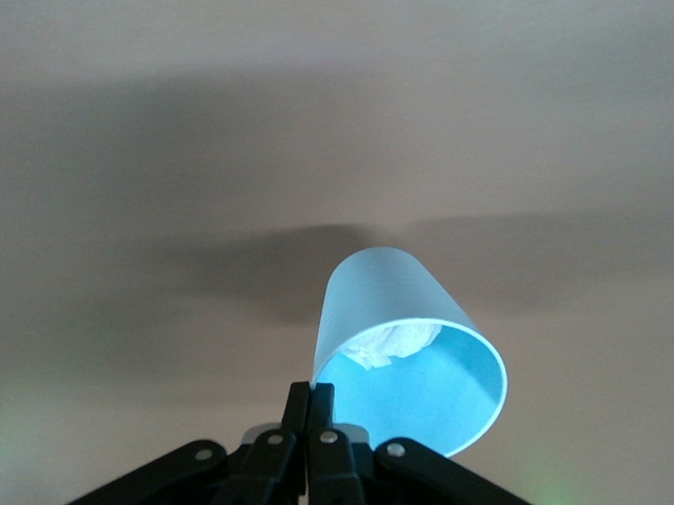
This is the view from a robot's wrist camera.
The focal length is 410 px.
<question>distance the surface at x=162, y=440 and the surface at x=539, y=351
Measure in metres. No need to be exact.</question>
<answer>about 0.35 m</answer>
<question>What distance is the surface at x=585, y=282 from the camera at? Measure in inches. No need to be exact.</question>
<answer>about 11 in</answer>
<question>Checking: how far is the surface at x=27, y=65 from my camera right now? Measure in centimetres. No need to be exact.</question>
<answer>about 23 cm</answer>
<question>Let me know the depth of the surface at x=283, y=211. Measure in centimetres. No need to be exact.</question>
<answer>about 26 cm</answer>
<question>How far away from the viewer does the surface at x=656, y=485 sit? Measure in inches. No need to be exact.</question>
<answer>about 15 in</answer>
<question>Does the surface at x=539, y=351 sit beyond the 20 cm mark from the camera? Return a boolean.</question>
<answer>true</answer>
